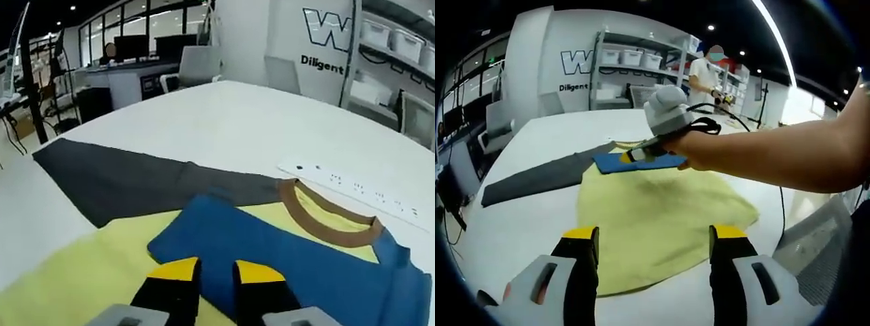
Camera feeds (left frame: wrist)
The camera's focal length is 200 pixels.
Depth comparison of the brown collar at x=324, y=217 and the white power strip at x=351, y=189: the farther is the white power strip.
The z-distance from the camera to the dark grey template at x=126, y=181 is 22.8 centimeters.
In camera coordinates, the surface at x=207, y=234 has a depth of 16.9 centimeters.
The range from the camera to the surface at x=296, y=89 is 170.4 centimeters.
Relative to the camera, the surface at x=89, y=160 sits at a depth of 26.7 centimeters.
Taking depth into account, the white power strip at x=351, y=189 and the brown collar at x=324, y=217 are 9.3 centimeters apart.
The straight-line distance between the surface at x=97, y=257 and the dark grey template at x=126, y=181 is 11.0 centimeters.
